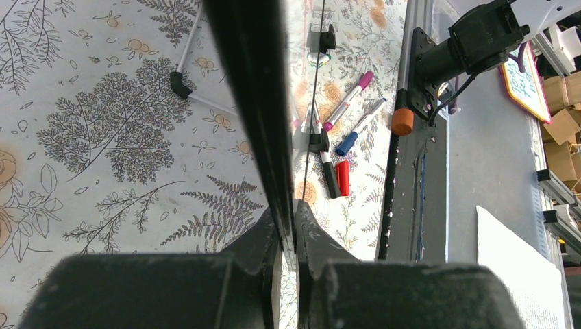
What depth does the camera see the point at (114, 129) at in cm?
23.1
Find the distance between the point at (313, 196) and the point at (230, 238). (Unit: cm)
10.5
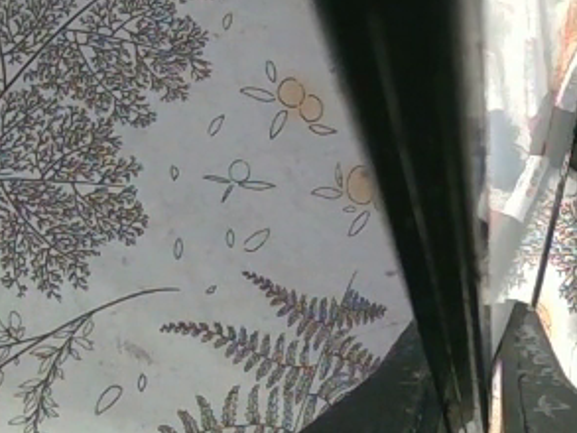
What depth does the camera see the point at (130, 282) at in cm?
24.2
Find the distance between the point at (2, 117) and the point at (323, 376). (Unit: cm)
11.3
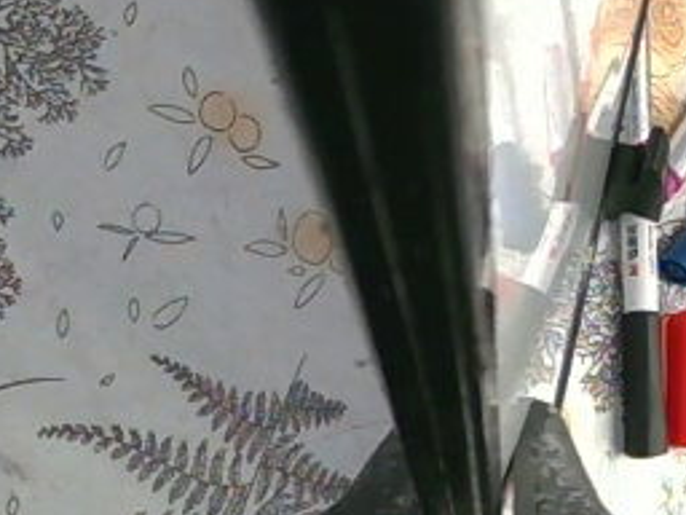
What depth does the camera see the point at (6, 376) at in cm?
23.6
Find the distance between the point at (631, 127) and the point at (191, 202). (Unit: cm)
14.1
